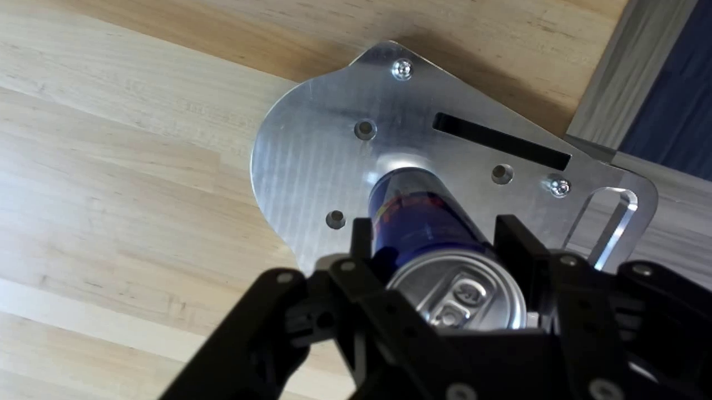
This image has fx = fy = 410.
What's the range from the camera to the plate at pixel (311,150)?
~28.9 centimeters

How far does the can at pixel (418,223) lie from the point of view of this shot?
~15.4 centimeters

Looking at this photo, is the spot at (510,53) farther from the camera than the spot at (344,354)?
yes

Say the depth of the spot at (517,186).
~29.7 centimeters

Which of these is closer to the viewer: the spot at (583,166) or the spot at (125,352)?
the spot at (583,166)

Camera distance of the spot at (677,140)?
~100.9 centimeters

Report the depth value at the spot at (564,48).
~28.0 centimeters

